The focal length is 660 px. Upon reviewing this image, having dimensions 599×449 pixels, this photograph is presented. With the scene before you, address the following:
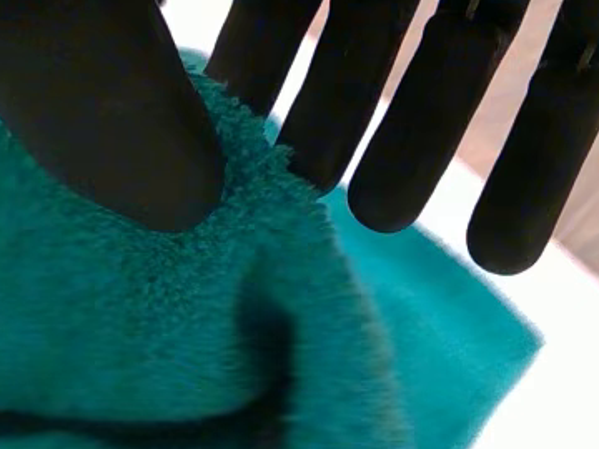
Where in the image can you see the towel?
(25, 358)

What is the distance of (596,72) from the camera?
119 millimetres

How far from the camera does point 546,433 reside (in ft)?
1.159

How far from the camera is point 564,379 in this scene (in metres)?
0.422

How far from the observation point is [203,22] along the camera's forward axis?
71.5 cm

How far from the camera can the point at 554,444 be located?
0.346m

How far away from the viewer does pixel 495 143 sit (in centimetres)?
71.7

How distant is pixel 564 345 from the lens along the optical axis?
472mm
